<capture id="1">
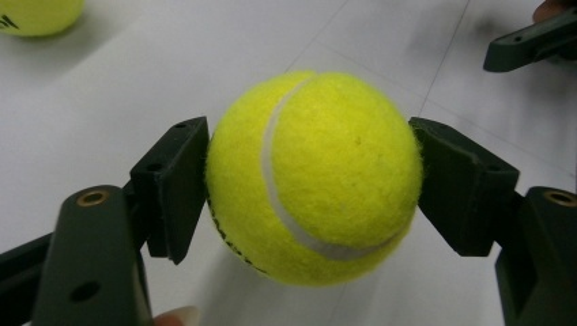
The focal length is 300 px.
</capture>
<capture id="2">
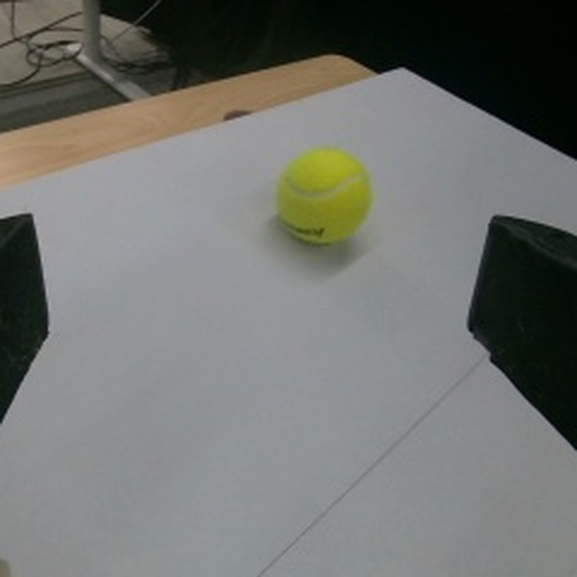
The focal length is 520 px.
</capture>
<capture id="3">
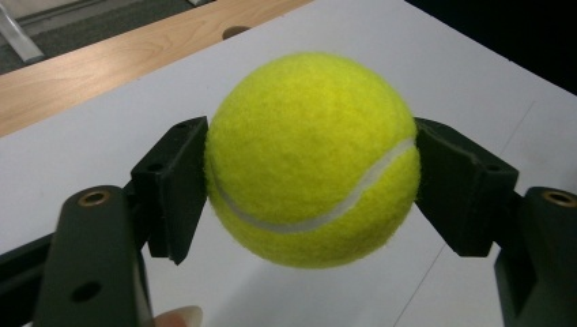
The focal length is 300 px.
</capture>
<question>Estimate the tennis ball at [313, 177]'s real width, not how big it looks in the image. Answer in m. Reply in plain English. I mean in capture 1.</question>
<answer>Close to 0.054 meters.</answer>
